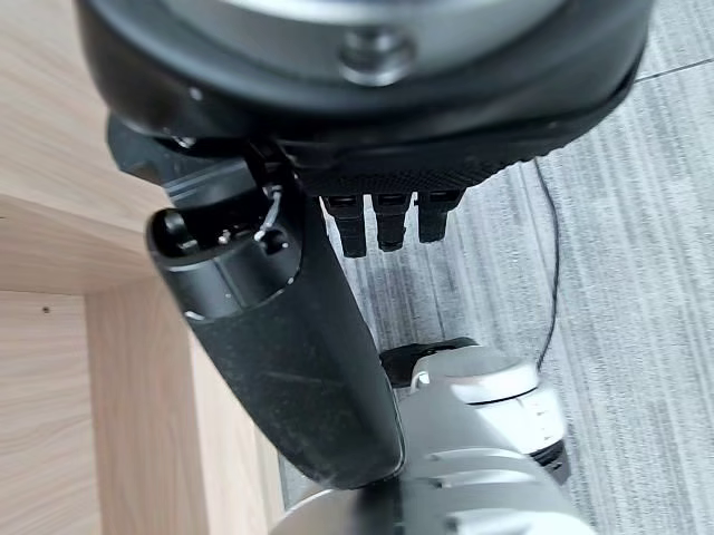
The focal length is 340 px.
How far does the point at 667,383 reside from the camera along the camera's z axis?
1.610 feet

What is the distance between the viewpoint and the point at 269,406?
0.264 ft

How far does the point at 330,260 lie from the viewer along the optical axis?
3.10 inches

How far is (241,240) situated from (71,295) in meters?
0.676

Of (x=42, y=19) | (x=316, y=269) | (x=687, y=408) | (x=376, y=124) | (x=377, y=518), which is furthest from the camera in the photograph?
(x=687, y=408)

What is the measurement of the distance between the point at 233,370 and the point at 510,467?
10.8 centimetres

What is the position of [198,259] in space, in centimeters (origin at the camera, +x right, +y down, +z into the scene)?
(-2.9, -0.4, 6.3)

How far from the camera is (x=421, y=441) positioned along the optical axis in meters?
0.162

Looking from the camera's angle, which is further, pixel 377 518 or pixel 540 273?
pixel 540 273

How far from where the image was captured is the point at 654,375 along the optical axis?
0.496 m

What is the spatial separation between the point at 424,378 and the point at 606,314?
37.6 centimetres

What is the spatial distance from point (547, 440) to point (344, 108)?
289mm

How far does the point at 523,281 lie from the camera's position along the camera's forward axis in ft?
1.800

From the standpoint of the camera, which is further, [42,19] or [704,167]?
[704,167]

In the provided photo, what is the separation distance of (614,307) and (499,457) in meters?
0.510

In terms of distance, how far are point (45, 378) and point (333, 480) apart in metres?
0.623

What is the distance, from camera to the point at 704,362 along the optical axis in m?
0.480

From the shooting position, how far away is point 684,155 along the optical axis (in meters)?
0.506

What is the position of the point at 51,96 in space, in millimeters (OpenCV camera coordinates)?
(-184, -111, 202)

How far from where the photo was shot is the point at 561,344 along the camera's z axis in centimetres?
52.9

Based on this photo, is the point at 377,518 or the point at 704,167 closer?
the point at 377,518

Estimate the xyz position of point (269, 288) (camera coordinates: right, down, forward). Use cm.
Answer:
(-1.7, 0.2, 6.7)

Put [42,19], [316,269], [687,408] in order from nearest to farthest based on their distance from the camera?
[316,269] < [42,19] < [687,408]
